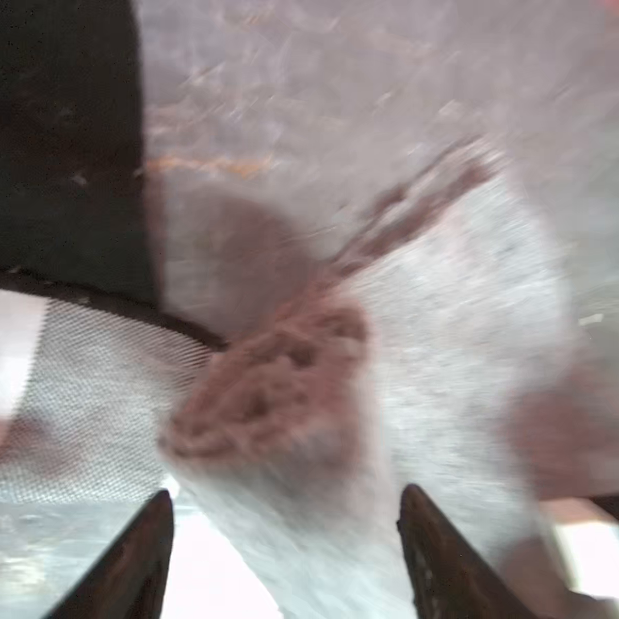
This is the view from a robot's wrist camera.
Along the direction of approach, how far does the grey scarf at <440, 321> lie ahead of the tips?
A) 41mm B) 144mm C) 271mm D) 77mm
B) 144mm
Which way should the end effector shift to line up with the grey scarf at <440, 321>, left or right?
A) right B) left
A) right
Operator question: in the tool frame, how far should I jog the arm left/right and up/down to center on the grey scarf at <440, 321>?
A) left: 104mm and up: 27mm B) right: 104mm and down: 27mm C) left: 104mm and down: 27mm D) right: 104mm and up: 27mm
B) right: 104mm and down: 27mm
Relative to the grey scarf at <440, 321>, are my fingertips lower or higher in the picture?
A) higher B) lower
B) lower
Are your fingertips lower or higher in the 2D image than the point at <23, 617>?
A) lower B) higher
B) higher
